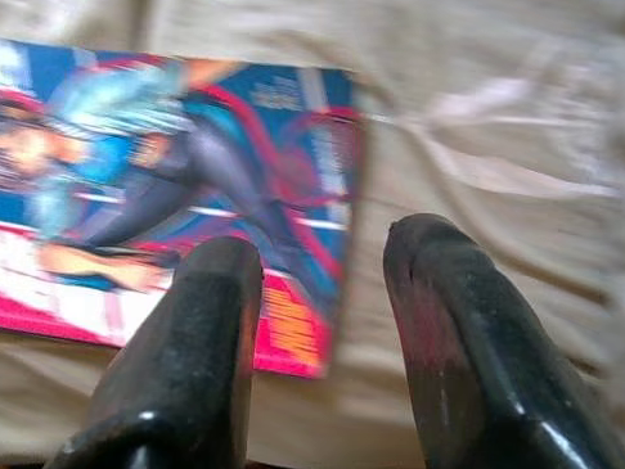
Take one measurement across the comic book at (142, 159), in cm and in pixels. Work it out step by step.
True size ≈ 14.8 cm
Endpoints: (113, 345), (159, 57)
Size in pixels = √((159 − 113)² + (345 − 57)²) = 292 px
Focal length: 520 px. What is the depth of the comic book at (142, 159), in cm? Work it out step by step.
Depth = focal length × true size / size in pixels = 520 × 14.8 / 292 = 26.4 cm
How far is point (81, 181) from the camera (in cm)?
26.0
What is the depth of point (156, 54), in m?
0.264
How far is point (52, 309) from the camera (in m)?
0.255
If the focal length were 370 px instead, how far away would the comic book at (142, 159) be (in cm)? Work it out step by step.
Depth = focal length × true size / size in pixels = 370 × 14.8 / 292 = 18.8 cm
